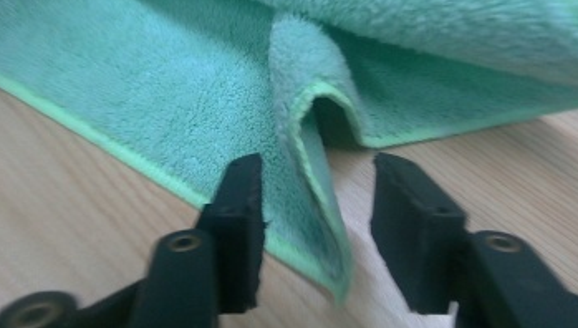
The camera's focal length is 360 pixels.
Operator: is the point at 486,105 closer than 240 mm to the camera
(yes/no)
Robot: yes
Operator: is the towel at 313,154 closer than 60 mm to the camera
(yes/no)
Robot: no
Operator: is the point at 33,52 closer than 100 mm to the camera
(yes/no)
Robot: no
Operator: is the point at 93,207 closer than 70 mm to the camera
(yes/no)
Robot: no
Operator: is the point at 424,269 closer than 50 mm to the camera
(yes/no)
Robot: no
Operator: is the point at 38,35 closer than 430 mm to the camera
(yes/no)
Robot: yes
